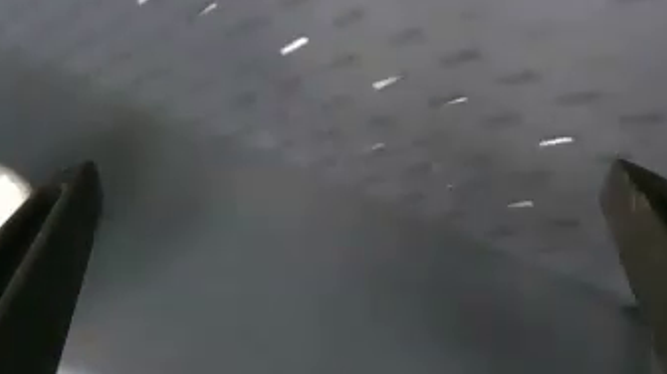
What's the camera's distance to the spot at pixel (124, 110) in metres?
Answer:
0.391 m
Guess how far the spot at pixel (431, 184) is from the lens. Give it in metres.
Answer:
0.345 m
Estimate depth: the spot at pixel (480, 253). Give it in metres.
Answer:
0.361 m
Estimate how far from the lens the spot at pixel (251, 90) is. Give it in metres.
Answer:
0.349 m
Range to the spot at pixel (359, 367) in metres?
Answer:
0.312 m
What is the distance between the camera and the spot at pixel (466, 277) in metres?
Answer:
0.351 m
